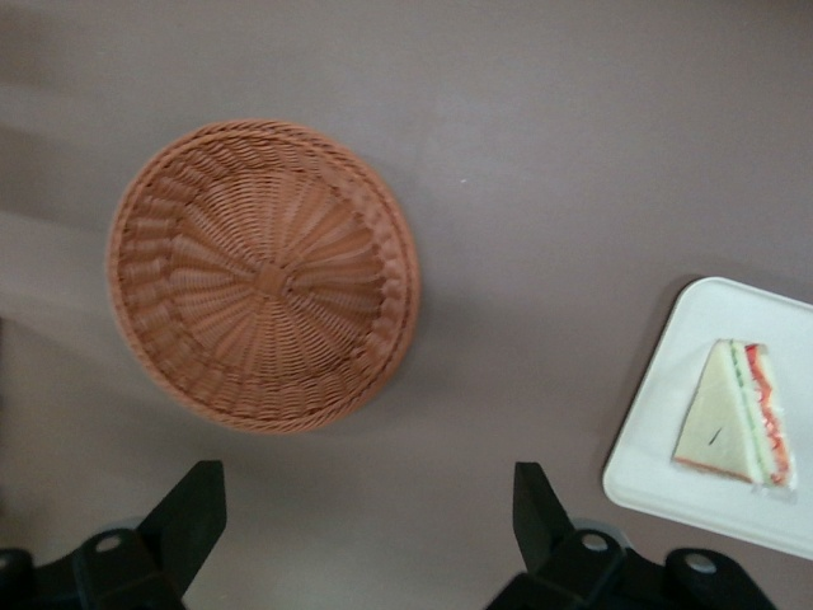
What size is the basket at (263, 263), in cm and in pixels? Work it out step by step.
Real span ≈ 29.0 cm
Edge pixels: (263, 121), (263, 431)
Apparent span = 431 − 121 = 310 px
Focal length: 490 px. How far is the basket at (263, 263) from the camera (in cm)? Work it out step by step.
Depth = focal length × real span ÷ apparent span = 490 × 29.0 ÷ 310 = 45.8 cm
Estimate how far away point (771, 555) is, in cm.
56.1
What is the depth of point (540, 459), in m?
0.54
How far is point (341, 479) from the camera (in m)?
0.56
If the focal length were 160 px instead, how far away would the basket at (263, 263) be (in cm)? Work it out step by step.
Depth = focal length × real span ÷ apparent span = 160 × 29.0 ÷ 310 = 15.0 cm
